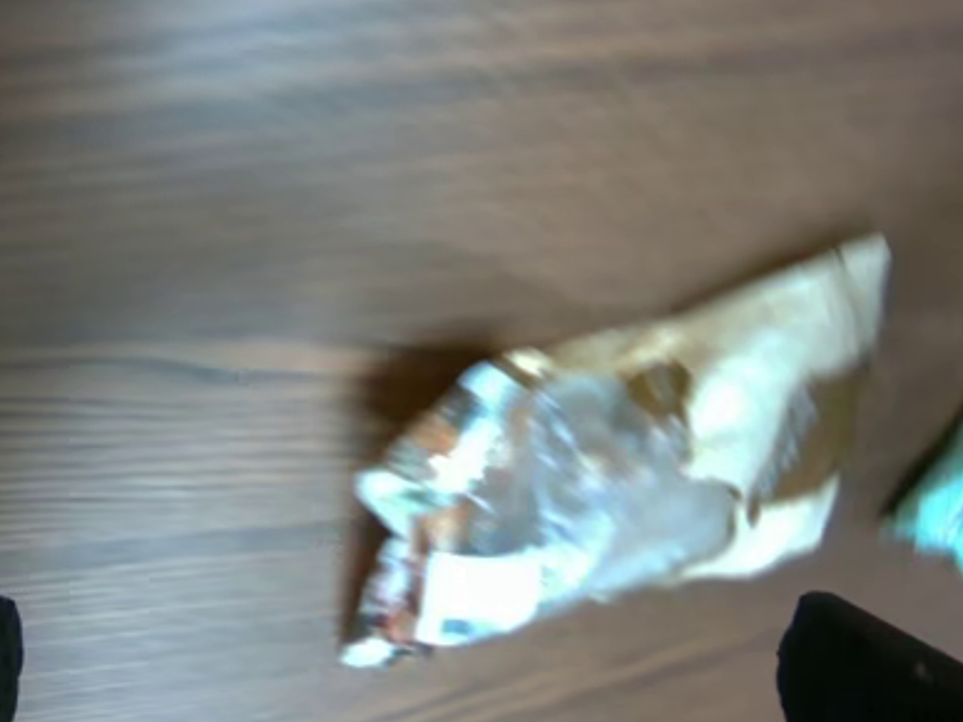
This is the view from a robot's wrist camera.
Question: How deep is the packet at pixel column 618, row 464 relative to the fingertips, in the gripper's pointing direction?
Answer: 16 centimetres

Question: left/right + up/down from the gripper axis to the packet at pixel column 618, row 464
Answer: 8 centimetres right, then 9 centimetres down

